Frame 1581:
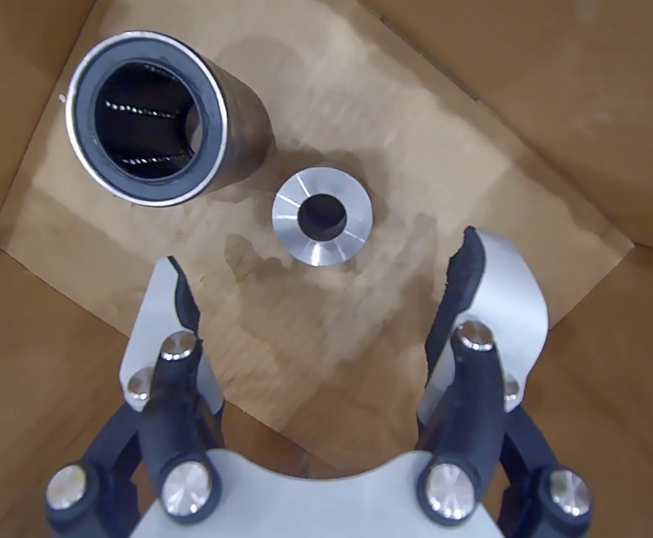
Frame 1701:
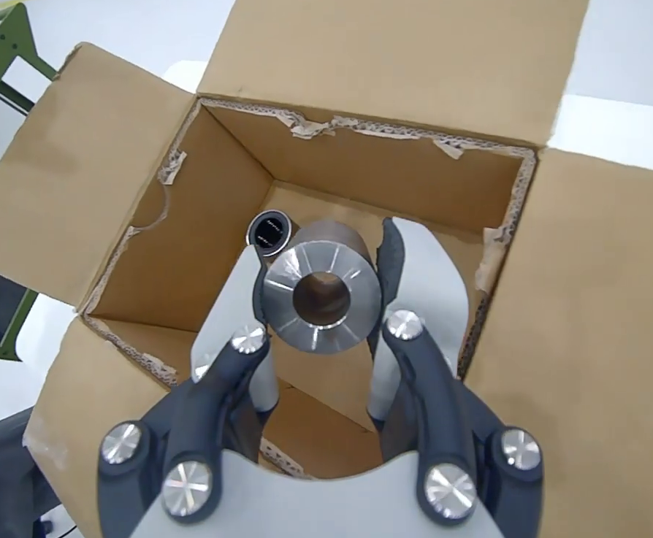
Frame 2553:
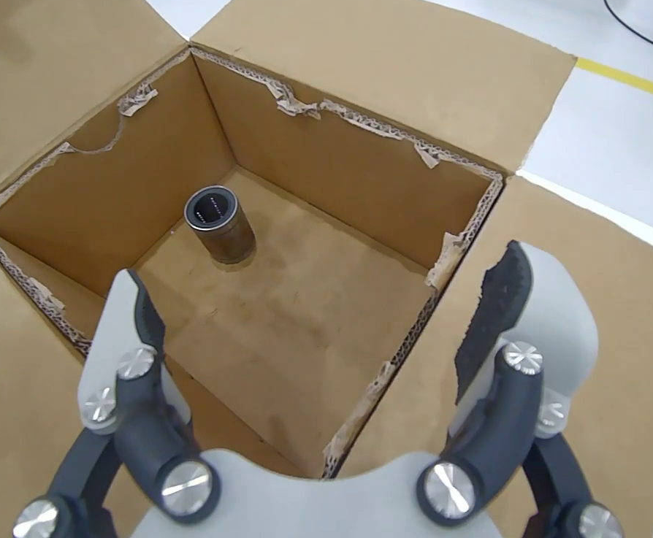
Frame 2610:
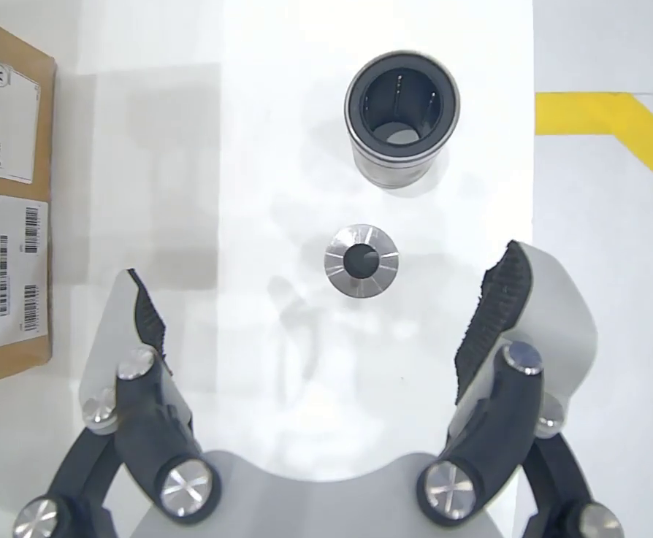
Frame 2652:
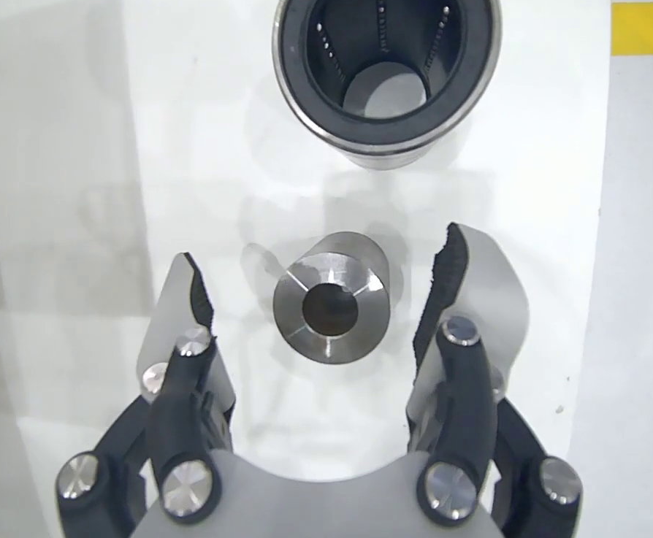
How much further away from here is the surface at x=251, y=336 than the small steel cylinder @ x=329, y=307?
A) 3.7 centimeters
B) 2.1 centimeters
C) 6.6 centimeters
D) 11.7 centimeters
C)
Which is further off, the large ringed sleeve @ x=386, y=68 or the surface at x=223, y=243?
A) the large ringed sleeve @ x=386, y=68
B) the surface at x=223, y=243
B)
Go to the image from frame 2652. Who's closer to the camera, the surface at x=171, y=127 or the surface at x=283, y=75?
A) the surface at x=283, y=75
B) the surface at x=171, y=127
A)
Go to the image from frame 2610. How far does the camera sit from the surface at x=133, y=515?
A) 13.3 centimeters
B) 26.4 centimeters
B)
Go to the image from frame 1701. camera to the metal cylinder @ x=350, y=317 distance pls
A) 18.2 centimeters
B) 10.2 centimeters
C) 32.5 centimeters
B)
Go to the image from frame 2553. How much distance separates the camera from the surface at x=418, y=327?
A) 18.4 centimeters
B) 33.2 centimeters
A)
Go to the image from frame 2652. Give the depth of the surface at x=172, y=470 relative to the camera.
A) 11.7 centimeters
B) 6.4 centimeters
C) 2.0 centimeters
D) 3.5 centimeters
B)
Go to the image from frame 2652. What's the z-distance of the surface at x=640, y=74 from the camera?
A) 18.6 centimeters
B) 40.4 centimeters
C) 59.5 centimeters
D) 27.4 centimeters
C)
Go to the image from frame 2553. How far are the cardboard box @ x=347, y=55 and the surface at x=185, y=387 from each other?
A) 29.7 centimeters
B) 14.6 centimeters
A)
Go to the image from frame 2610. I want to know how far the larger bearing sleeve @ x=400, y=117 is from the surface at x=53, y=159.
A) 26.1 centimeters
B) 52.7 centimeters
A)
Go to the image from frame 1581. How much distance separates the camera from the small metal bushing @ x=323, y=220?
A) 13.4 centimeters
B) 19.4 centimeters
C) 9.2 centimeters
A)
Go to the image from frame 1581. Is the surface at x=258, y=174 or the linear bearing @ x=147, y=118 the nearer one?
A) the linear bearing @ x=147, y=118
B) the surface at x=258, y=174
A)
